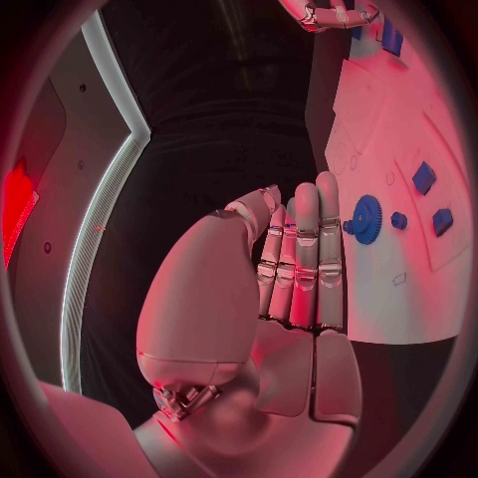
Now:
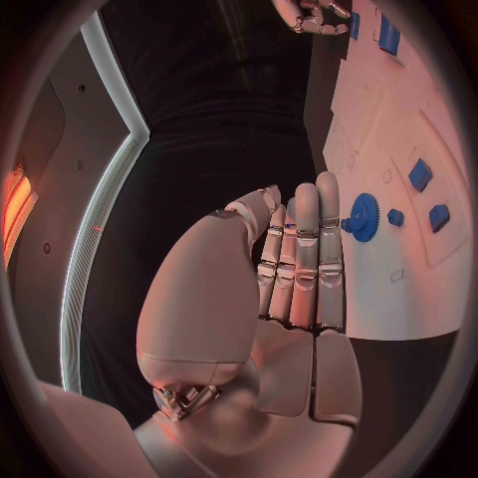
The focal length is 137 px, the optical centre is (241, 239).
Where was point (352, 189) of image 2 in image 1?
[354, 191]
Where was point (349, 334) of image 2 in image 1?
[350, 336]
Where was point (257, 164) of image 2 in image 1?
[258, 165]
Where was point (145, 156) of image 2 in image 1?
[146, 156]
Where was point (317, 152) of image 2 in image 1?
[318, 153]
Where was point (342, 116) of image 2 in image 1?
[344, 116]
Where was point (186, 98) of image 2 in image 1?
[187, 97]
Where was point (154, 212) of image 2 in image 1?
[155, 212]
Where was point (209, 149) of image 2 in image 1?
[210, 149]
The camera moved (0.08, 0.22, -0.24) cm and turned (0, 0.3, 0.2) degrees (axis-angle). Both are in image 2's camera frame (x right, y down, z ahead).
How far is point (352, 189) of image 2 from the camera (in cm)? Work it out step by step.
Match in image 1: (354, 191)
Lens distortion: too large to triangulate
Estimated depth ~ 20.0 cm
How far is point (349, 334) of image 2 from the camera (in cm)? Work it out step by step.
Match in image 1: (350, 336)
Lens distortion: too large to triangulate
Estimated depth ~ 17.8 cm
